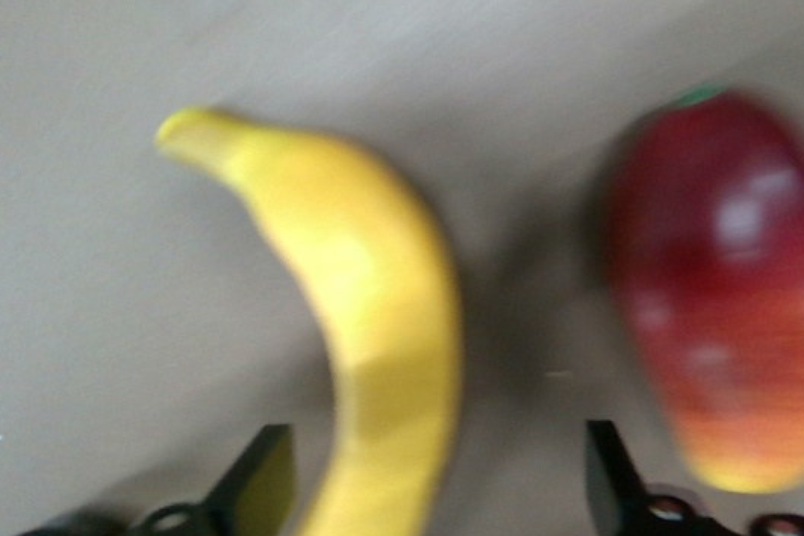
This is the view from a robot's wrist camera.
Operator: Could you work out how far sideways the hand must move to line up with the banana at 361,244?
A. right by 0.021m B. left by 0.021m
Robot: B.
Operator: The banana at 361,244 relative to the end effector axis, up/down, as seen from the wrist camera?
A. down by 0.057m B. up by 0.057m
Robot: B.
